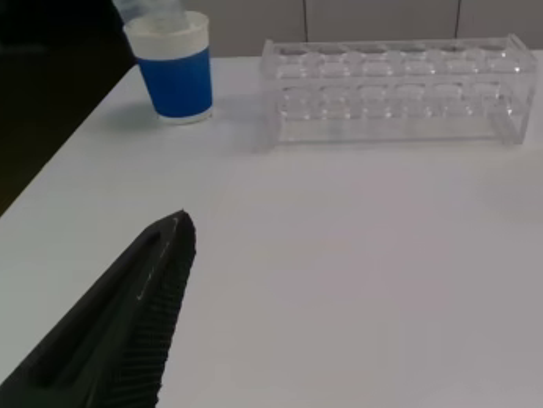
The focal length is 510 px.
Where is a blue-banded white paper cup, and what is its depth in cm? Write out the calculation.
Position in the image: (171, 54)
Edges: (167, 32), (177, 123)
Apparent size = sqrt((177 - 167)^2 + (123 - 32)^2) = 92 px
Actual size ≈ 8.7 cm
Distance = focal length * actual size / apparent size = 510 * 8.7 / 92 = 48.2 cm
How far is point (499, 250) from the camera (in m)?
0.350
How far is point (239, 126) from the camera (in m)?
0.502
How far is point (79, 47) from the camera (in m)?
2.955
